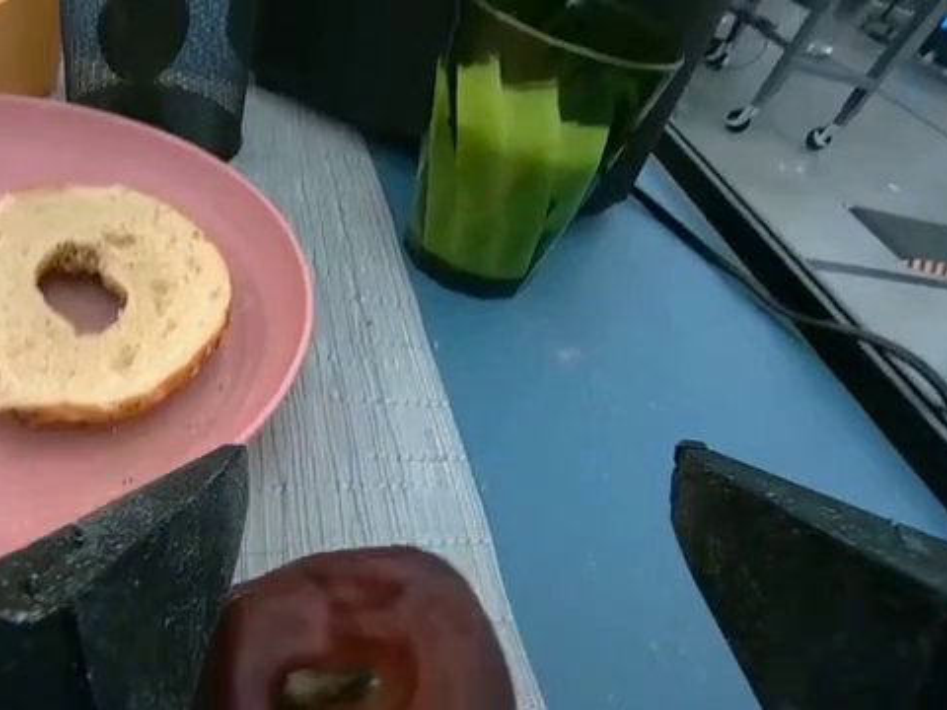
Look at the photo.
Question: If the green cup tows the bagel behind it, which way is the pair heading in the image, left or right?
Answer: right

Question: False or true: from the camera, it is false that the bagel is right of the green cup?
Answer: true

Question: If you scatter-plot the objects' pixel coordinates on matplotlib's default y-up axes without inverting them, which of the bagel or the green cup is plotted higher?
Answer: the bagel

